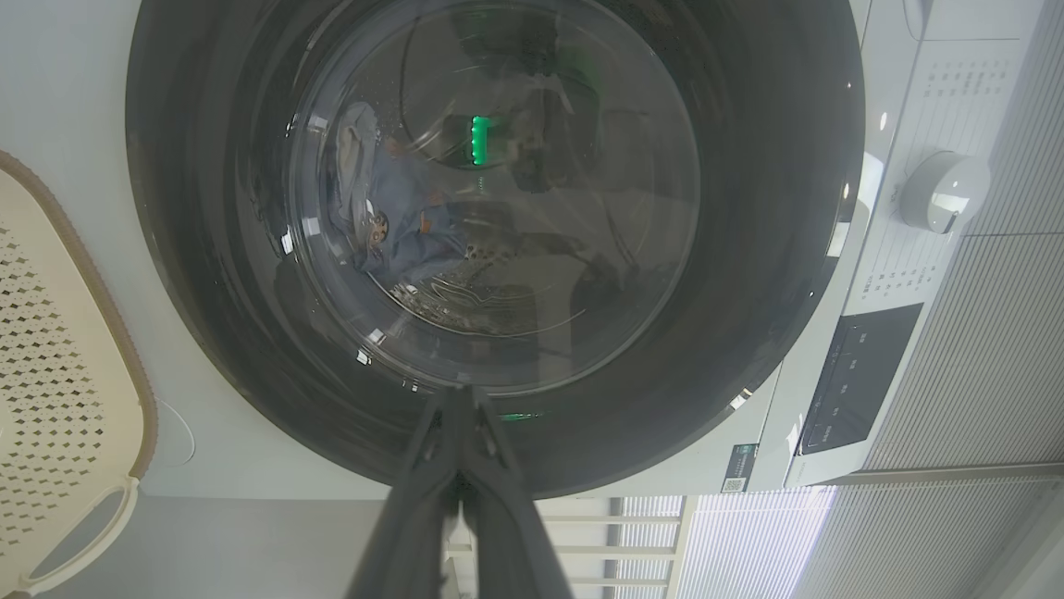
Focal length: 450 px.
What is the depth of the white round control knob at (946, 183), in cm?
29.2
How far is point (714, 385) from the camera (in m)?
0.34
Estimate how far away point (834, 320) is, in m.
0.36
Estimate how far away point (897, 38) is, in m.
0.26
